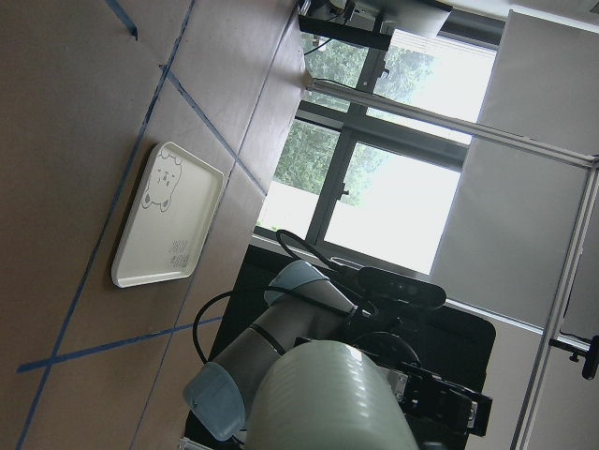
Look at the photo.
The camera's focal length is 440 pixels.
Distance from the point at x=176, y=108 to the point at x=211, y=275?
[a] 61.7 in
[b] 20.4 in
[c] 107.4 in
[d] 35.5 in
b
The point at x=1, y=329 and the point at x=211, y=275: how much farther off is the second one?
[a] 66.9 in
[b] 40.8 in
[c] 109.5 in
[d] 24.9 in
d
How far back from the lens is the point at x=78, y=74?
[a] 36.0 in
[b] 16.8 in
b
Would you say the point at x=176, y=108 or the point at x=172, y=257 is farther from the camera?
[a] the point at x=176, y=108
[b] the point at x=172, y=257
b
Tell me the distance from the viewpoint to the point at x=284, y=282.
[a] 21.7 in
[b] 73.9 in
[c] 40.1 in
[d] 11.8 in
a
what depth is the point at x=274, y=112 at
[a] 45.7 in
[b] 26.2 in
[c] 79.7 in
[d] 139.0 in
a
How far off is the point at x=172, y=257 from the point at x=284, y=282?
[a] 8.7 in
[b] 12.6 in
b
